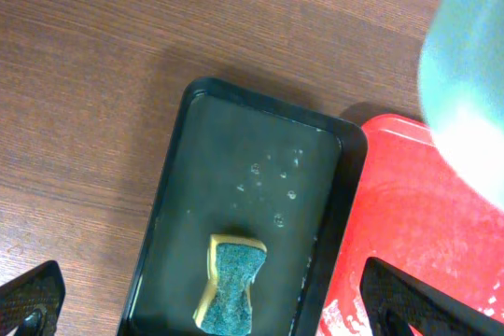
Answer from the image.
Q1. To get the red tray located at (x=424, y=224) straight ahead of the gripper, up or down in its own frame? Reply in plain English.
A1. Move the gripper down.

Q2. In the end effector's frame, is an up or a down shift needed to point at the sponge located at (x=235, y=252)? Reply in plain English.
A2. Shift down.

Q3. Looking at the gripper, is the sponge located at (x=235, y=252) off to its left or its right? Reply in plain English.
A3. The sponge located at (x=235, y=252)? right.

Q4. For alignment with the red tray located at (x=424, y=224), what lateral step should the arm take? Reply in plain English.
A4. From here, 246 mm to the right.

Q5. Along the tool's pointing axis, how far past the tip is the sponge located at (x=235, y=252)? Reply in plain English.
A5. Looks like 157 mm.

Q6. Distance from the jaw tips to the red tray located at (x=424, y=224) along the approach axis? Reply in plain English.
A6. 218 mm more.

